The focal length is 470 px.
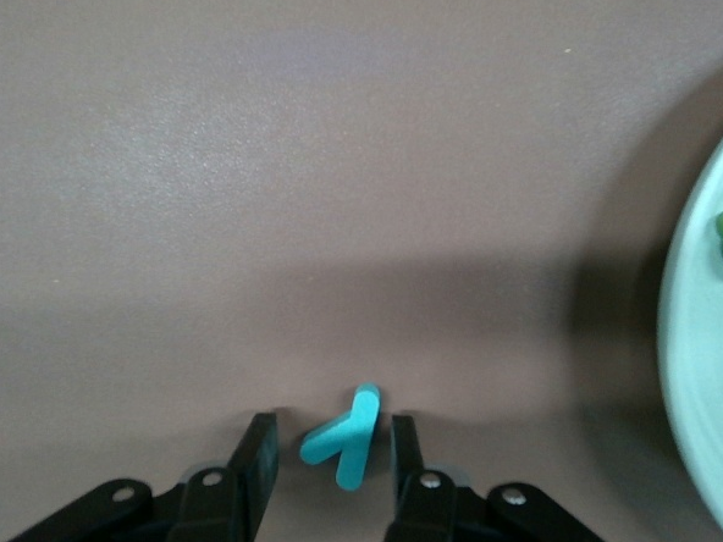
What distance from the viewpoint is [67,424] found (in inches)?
6.49

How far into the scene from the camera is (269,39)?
151 mm

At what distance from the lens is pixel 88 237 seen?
0.520 feet

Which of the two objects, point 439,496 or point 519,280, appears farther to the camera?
point 519,280

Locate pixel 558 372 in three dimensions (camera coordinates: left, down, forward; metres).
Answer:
(-0.066, 0.034, 0.157)

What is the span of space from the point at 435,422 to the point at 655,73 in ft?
0.438

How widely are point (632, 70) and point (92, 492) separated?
7.56 inches

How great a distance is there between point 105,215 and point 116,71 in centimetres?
4.7

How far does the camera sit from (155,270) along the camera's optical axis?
15.9 centimetres

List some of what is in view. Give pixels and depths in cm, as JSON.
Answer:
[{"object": "green plate", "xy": [706, 380], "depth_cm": 14.6}]

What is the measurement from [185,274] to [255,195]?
3.6cm

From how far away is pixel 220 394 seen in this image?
162mm

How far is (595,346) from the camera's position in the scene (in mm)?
155

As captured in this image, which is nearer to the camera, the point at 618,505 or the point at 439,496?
the point at 439,496

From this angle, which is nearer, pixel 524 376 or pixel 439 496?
pixel 439 496

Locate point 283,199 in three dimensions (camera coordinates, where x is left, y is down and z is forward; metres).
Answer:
(0.025, -0.023, 0.155)

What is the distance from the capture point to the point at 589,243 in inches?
6.00

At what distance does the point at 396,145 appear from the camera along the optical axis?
0.152 m
